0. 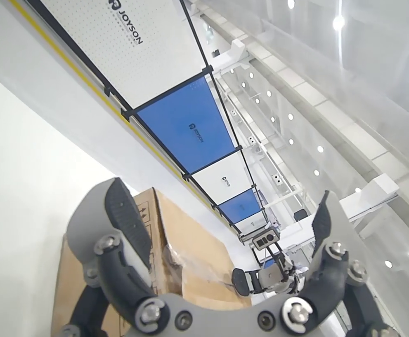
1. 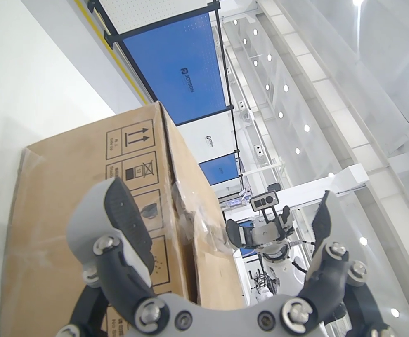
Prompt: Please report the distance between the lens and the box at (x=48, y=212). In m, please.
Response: 0.18

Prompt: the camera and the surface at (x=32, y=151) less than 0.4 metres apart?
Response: yes

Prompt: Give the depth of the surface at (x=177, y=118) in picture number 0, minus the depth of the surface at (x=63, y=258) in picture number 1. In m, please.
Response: 2.54

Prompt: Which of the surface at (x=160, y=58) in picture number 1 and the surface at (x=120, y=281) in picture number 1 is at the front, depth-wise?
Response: surface at (x=120, y=281) in picture number 1

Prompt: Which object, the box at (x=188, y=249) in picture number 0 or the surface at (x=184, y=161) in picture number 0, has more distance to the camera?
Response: surface at (x=184, y=161) in picture number 0

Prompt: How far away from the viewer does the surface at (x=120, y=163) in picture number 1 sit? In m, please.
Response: 0.18

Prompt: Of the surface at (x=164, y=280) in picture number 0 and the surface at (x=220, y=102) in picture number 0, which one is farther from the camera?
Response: surface at (x=220, y=102) in picture number 0

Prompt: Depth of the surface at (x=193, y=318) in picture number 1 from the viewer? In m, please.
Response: 0.06

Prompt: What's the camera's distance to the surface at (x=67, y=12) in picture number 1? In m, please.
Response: 1.54

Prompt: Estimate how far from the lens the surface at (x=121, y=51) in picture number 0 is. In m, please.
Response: 2.02

